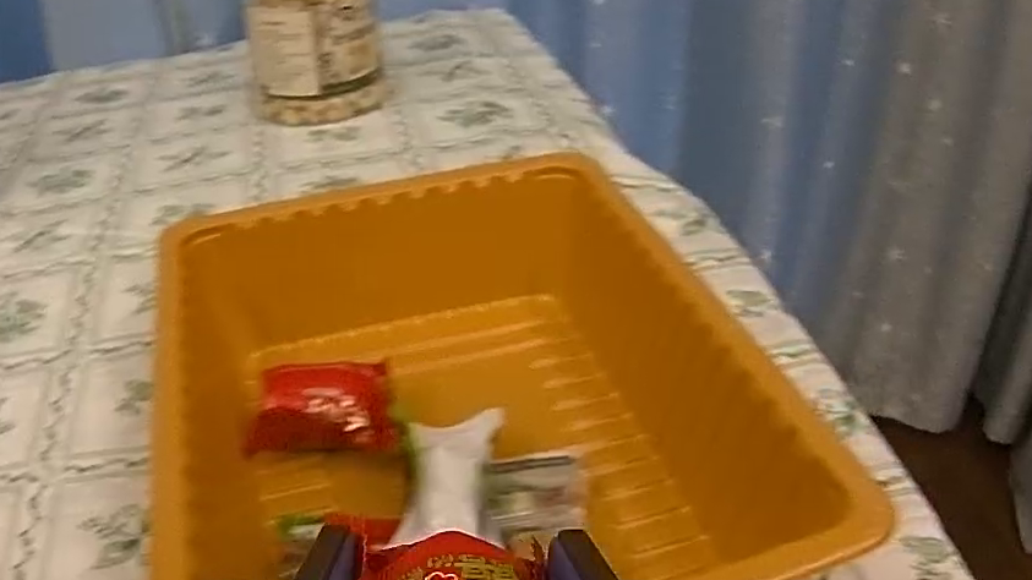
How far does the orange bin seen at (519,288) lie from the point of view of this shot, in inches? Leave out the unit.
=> 18.1
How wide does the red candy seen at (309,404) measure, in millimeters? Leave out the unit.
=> 35
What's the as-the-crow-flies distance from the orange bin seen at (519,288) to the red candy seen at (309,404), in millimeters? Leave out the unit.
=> 143
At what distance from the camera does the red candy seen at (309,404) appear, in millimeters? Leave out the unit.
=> 363
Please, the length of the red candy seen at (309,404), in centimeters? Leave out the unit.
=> 5.3
